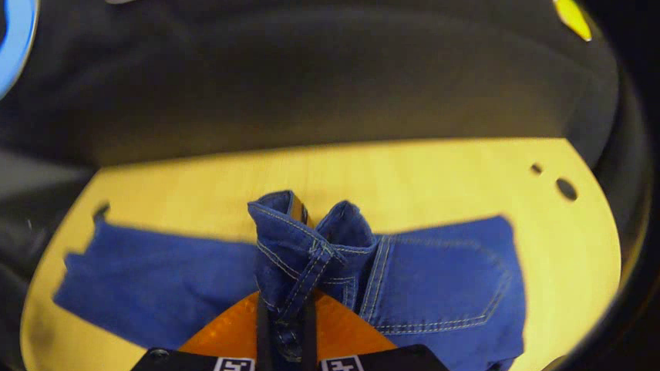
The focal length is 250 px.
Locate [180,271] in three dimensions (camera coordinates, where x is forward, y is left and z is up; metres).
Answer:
(0.269, 0.196, -0.134)

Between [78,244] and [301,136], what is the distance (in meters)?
0.52

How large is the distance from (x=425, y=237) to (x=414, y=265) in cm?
4.7

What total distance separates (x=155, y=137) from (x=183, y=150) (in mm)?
65

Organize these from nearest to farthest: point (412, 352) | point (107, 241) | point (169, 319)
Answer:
1. point (412, 352)
2. point (169, 319)
3. point (107, 241)

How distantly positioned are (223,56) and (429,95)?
0.28m

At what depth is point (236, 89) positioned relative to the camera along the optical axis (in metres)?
0.28

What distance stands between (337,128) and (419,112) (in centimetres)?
13.5

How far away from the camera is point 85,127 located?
0.25 metres

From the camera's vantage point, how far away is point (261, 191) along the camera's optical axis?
1.239ft

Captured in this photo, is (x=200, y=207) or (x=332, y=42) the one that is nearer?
(x=332, y=42)

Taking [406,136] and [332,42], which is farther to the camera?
[406,136]

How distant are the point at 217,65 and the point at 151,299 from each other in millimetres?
357

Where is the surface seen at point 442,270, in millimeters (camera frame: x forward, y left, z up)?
(255, -137, -110)

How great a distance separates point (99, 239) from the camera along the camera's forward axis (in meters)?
0.29

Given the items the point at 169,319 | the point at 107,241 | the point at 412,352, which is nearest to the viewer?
the point at 412,352

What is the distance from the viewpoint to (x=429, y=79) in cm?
29.2

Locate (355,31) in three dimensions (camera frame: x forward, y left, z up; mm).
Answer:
(222, -39, 190)

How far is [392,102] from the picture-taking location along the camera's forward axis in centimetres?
33.4

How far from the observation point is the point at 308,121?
357 millimetres

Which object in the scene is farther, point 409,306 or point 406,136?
point 406,136

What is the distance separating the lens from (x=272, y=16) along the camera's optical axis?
0.19 meters

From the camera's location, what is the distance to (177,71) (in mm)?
227
